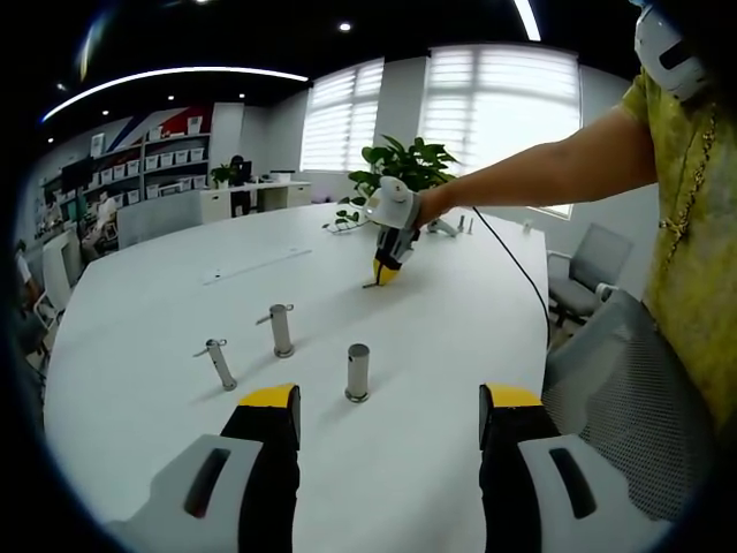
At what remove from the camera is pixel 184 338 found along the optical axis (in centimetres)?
25.3

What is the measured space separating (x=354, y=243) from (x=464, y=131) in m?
2.157

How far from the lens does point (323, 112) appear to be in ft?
10.496

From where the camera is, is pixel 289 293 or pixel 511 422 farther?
pixel 289 293

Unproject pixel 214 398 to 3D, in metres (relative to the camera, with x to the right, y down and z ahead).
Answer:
(-0.183, 0.125, 0.189)

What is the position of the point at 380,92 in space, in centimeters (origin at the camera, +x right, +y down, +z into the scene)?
(-7.4, -242.4, 245.7)

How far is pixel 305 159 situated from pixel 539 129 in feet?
11.810

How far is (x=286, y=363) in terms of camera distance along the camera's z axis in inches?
10.21

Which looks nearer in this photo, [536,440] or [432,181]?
[536,440]

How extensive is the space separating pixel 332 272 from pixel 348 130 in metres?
3.325

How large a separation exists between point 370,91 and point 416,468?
3.685 metres

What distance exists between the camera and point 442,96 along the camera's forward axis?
80.71 inches

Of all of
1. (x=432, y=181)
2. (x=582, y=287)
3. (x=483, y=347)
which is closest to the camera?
(x=483, y=347)

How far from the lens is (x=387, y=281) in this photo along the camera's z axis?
1.489 ft

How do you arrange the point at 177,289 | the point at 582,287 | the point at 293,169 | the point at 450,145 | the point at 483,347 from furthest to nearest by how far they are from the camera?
1. the point at 293,169
2. the point at 450,145
3. the point at 582,287
4. the point at 177,289
5. the point at 483,347

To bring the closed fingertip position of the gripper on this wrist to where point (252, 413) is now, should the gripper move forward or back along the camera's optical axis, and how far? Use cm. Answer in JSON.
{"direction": "back", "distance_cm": 4.0}

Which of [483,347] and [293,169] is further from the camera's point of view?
[293,169]

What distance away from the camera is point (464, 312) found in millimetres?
408

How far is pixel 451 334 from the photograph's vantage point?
348mm

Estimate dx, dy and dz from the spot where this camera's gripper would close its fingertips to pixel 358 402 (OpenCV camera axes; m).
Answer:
(-0.032, 0.067, 0.111)

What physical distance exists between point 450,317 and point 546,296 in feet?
1.012

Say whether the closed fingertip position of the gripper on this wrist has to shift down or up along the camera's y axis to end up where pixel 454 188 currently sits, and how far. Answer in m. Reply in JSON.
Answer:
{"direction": "up", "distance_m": 0.209}

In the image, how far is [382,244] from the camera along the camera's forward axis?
1.454 feet

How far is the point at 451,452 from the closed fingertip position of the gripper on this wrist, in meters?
0.130

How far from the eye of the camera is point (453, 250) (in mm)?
740

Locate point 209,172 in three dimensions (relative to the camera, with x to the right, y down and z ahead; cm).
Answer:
(-350.5, -214.1, 350.5)

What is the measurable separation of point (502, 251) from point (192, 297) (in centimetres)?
92.8
